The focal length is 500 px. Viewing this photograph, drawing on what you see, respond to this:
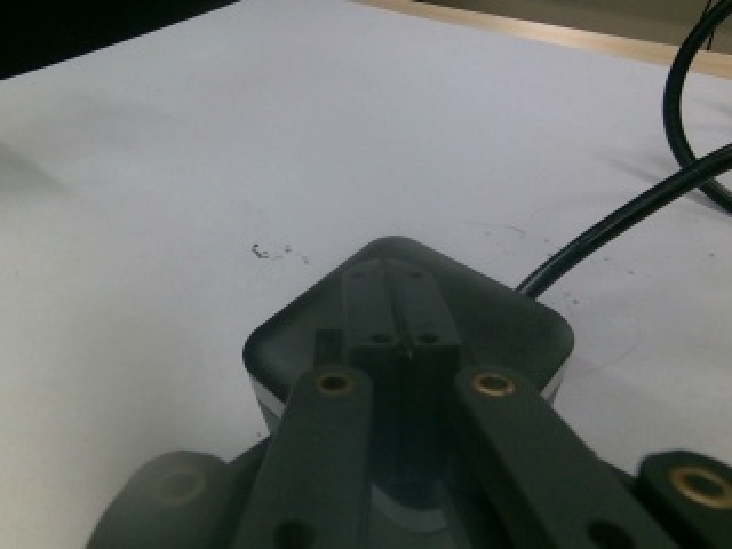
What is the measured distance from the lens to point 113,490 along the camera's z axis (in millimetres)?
149

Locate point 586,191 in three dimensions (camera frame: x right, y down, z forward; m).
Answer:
(0.108, -0.041, 0.249)

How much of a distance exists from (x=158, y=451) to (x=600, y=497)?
5.70 inches

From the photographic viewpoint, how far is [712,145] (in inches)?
10.75

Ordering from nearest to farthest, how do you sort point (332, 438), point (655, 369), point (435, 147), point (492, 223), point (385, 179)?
point (332, 438) → point (655, 369) → point (492, 223) → point (385, 179) → point (435, 147)

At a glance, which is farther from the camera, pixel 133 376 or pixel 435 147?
pixel 435 147

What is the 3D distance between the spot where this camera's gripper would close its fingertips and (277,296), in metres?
0.102

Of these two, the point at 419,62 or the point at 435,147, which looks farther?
the point at 419,62

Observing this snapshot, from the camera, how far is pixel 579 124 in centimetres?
29.8

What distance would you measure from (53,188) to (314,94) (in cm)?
18.0

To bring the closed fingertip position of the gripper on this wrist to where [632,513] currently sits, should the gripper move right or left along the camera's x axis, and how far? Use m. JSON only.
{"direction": "right", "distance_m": 0.024}

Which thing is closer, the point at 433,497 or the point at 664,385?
the point at 433,497

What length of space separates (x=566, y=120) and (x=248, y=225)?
0.199 m

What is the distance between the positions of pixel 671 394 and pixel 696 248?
0.081 m

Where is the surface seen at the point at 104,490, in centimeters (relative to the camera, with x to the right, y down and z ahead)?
(-8.2, 6.7, 14.9)

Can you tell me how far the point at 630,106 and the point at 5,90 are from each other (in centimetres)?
47.3

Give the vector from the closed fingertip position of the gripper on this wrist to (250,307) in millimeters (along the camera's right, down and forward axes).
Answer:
(-50, 5, 90)

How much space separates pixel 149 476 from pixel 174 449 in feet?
0.374

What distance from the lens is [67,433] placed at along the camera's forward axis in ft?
0.537

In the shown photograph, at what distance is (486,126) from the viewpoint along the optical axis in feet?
0.992

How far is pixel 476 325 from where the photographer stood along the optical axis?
0.097 m

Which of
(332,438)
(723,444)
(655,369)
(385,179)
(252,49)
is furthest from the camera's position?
(252,49)

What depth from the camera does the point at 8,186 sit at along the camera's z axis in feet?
0.927

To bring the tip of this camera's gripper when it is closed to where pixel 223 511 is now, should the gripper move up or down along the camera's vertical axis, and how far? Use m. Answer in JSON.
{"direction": "down", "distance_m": 0.017}

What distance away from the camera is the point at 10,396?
6.90 inches

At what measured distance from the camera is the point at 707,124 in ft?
0.948

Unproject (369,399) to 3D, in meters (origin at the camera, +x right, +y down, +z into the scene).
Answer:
(0.000, 0.017, 0.068)
